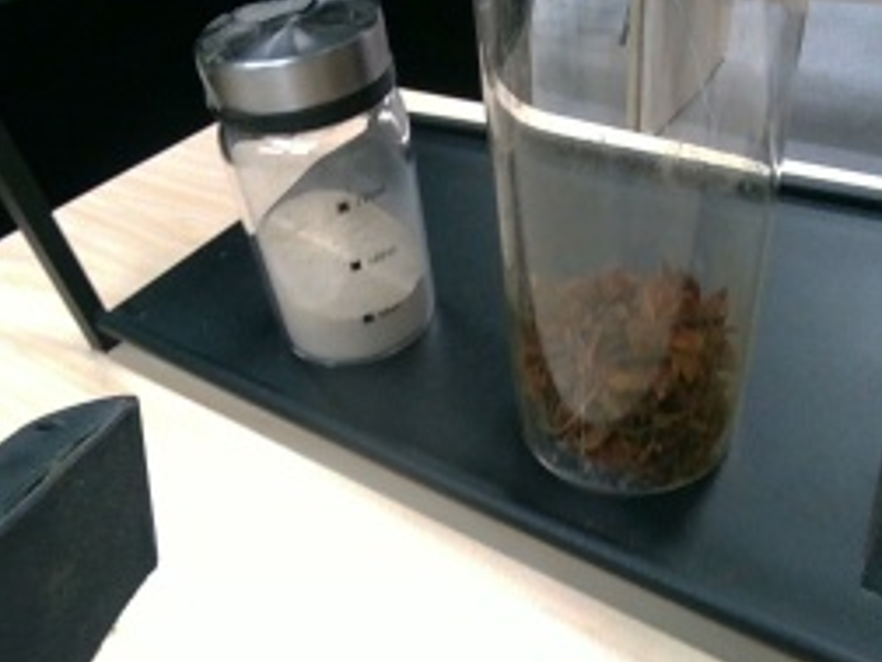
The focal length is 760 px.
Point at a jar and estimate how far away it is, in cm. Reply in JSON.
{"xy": [292, 54], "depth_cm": 20.2}
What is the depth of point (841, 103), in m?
1.736
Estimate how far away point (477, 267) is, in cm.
30.2
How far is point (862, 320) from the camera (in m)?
0.251
